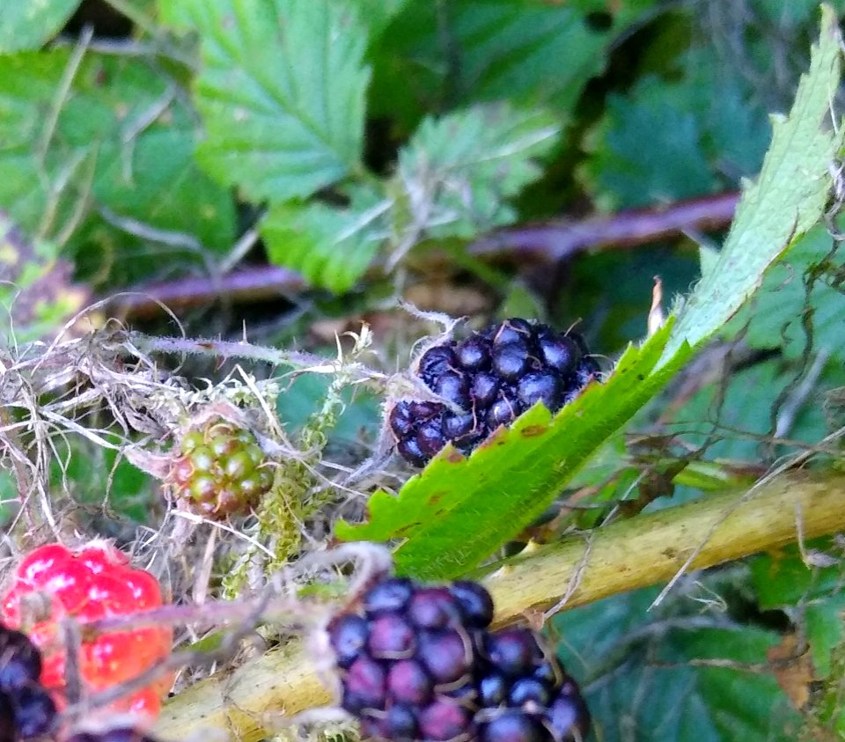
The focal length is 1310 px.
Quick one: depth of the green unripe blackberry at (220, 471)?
about 13.0 cm

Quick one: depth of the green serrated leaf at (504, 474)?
about 12.2 cm

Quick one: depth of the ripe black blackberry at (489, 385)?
about 13.0 cm

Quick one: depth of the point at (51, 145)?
about 19.3 cm

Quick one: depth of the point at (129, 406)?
about 14.2 cm

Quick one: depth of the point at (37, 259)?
about 18.2 cm

